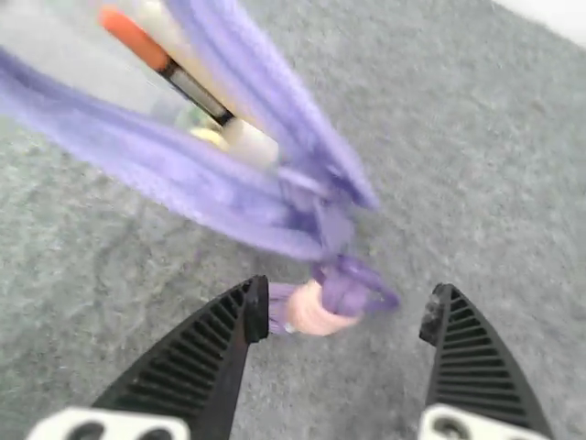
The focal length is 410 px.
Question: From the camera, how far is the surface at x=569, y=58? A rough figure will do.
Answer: 0.36 m.

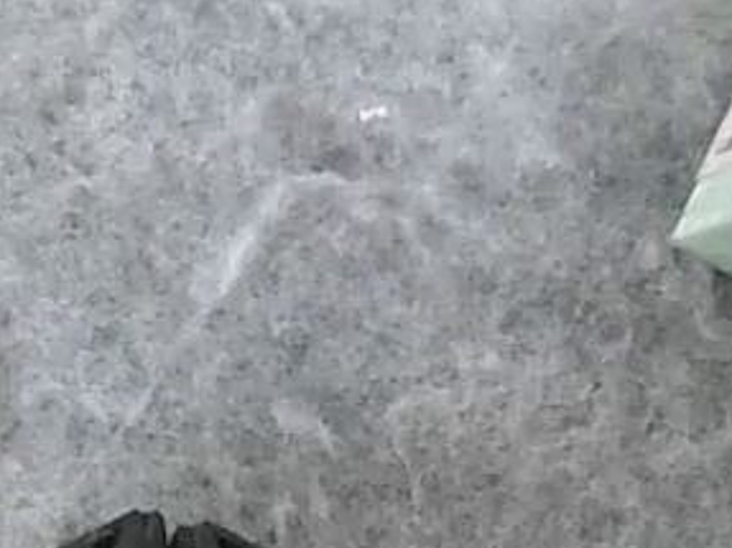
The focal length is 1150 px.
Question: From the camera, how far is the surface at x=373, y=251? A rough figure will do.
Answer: 0.14 m.

